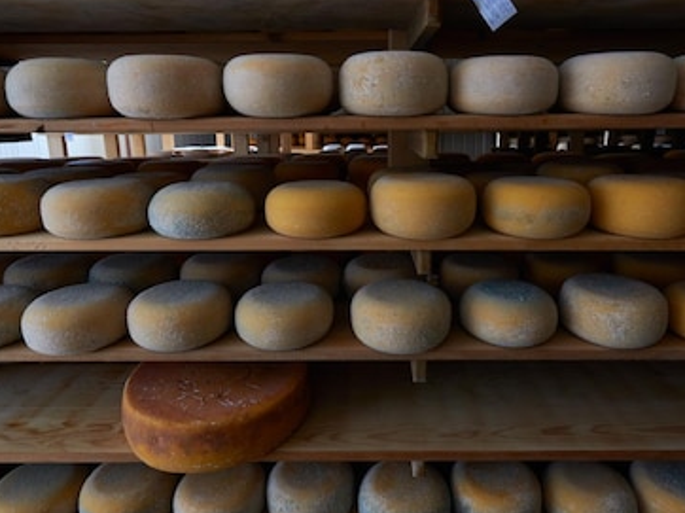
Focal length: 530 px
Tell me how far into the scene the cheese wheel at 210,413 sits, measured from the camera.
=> 1119mm
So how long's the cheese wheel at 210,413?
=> 398mm
